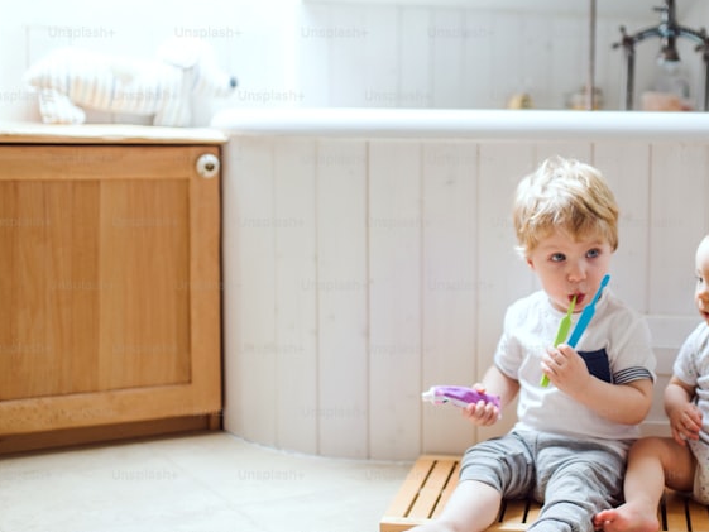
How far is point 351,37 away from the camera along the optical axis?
2952 millimetres

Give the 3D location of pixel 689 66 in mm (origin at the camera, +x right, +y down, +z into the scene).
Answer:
(972, -581, 3233)

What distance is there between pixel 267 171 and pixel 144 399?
20.2 inches

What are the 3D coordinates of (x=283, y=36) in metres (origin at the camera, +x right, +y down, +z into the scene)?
(-0.18, -0.60, 2.97)

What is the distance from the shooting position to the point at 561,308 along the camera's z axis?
185cm

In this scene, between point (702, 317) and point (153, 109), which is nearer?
point (702, 317)

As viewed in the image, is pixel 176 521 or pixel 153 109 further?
pixel 153 109

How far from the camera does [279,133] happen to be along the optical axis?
211 centimetres

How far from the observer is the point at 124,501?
1.94m

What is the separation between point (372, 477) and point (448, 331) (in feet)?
0.96

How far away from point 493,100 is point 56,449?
4.97ft

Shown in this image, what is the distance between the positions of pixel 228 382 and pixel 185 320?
15cm

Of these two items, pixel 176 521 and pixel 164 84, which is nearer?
pixel 176 521

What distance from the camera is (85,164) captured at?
2.20 metres

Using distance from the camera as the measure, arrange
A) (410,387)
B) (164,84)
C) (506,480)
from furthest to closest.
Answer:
(164,84) > (410,387) > (506,480)

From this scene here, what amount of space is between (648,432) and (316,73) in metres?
1.37

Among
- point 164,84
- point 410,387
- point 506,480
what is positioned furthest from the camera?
point 164,84

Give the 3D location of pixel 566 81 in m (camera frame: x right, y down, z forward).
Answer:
(0.60, -0.52, 3.17)

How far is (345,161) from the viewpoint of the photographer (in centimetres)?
207

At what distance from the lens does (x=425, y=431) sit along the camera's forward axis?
6.93 ft

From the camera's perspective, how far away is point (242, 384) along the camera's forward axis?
2.30m

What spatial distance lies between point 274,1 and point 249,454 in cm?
128

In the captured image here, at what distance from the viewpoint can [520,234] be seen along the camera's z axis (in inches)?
71.2
